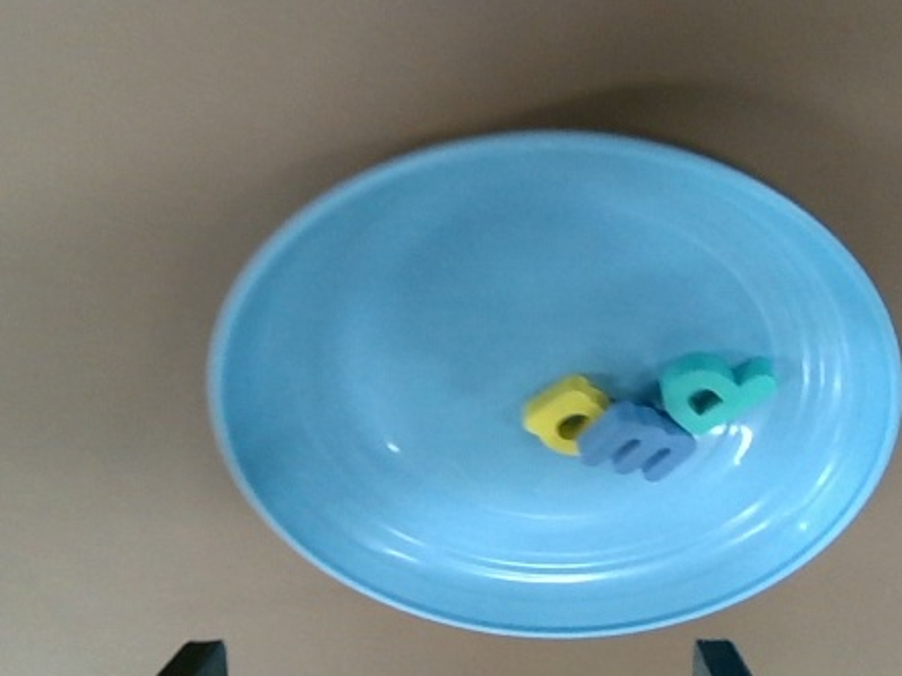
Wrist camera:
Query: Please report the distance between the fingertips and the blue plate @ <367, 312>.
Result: 101 millimetres
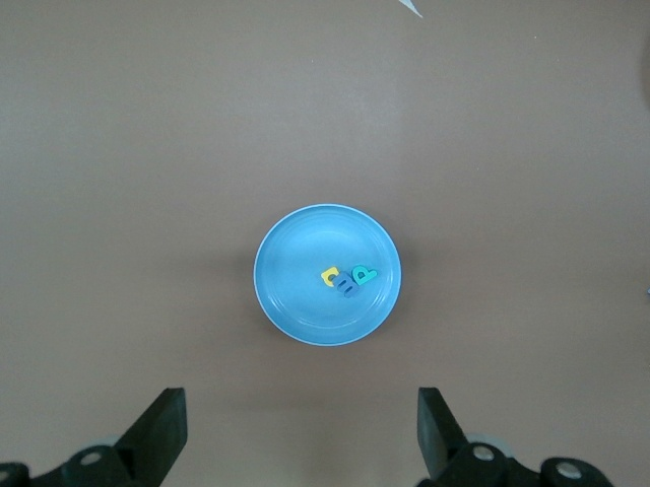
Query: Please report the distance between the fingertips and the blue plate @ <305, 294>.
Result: 387 millimetres
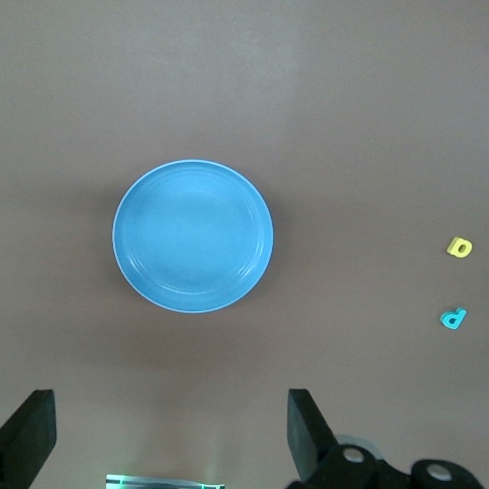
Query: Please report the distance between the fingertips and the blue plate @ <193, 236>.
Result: 349 millimetres
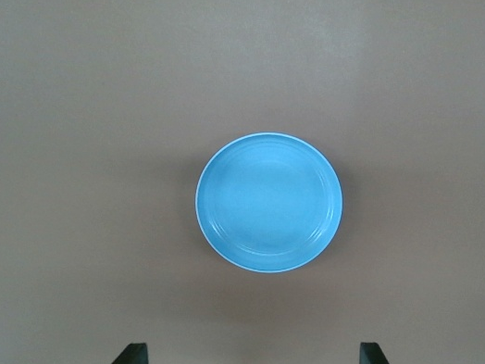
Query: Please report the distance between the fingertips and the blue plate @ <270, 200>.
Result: 347 millimetres
